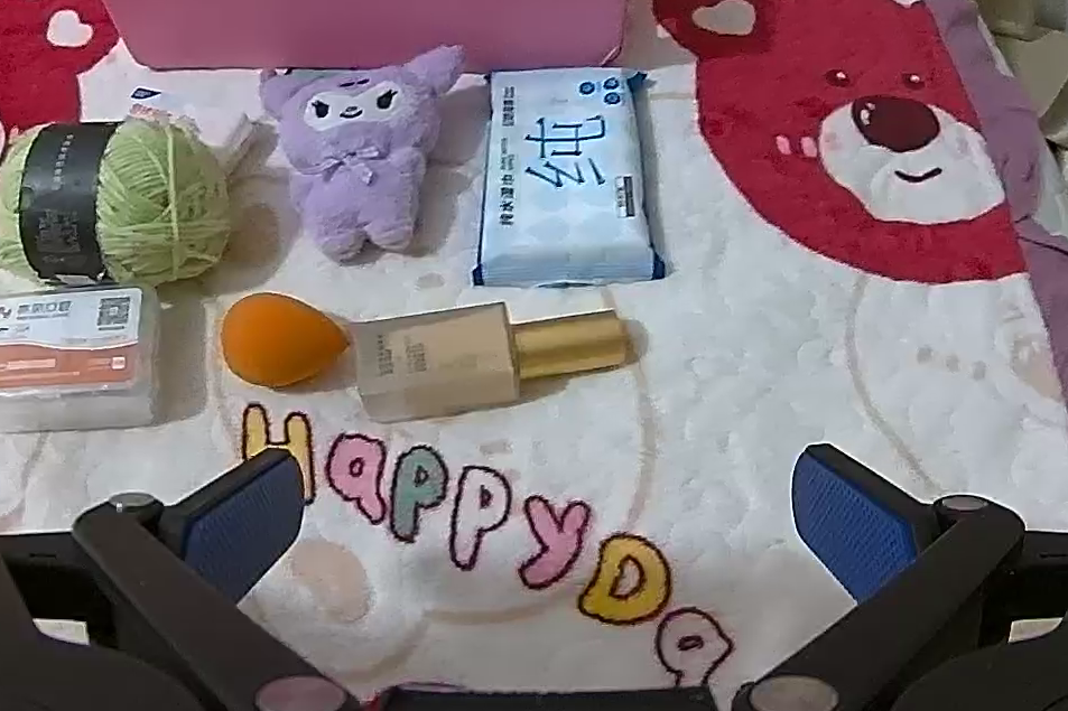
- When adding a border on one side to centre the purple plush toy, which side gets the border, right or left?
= left
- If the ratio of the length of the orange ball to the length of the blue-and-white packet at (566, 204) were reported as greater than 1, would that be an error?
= yes
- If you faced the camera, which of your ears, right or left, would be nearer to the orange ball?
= right
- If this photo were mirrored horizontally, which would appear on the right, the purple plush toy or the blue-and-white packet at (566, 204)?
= the purple plush toy
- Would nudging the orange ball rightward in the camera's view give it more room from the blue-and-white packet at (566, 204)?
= no
